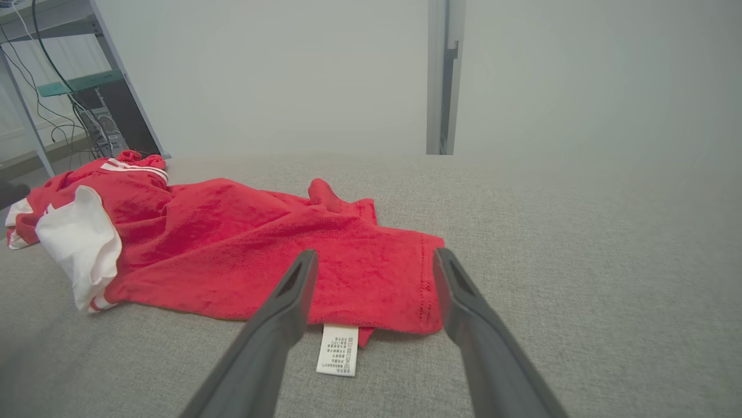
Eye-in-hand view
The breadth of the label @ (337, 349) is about 2.3cm.
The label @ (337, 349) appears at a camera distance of 17.3cm.
